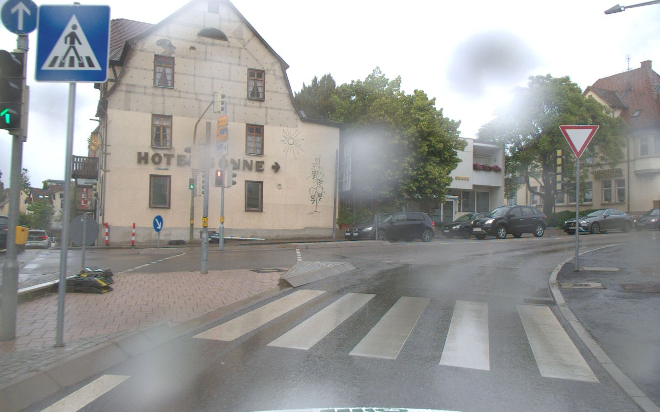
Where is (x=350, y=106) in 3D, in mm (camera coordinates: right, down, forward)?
(966, -6002, 36342)

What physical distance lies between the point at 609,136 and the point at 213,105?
102ft

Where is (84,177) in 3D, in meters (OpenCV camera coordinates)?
(-15.87, -1.53, 35.13)

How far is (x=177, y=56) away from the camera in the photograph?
5.55 m

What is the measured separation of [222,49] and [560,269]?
33.1ft

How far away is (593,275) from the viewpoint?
471 inches

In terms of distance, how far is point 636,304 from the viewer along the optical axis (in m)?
8.68

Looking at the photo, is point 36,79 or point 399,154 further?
point 399,154

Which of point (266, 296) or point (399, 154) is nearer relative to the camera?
point (266, 296)

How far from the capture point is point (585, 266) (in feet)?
42.5

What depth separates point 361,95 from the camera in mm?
35902

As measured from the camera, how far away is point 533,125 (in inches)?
1880

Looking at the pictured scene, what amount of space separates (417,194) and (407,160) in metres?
8.73

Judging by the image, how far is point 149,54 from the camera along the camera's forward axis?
17.9 feet

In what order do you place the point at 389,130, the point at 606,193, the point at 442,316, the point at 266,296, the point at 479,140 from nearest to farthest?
the point at 442,316 < the point at 266,296 < the point at 389,130 < the point at 479,140 < the point at 606,193

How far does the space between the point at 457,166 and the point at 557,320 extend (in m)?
38.1

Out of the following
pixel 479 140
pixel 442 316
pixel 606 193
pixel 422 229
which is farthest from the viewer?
pixel 606 193

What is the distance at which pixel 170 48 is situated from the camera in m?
5.62

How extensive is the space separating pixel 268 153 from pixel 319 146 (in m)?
3.16

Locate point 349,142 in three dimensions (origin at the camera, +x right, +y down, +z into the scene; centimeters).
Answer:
(82, -334, 3228)

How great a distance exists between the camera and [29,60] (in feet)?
17.3

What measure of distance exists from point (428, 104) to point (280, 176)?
10.9 m

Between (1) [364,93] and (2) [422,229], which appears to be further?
(1) [364,93]
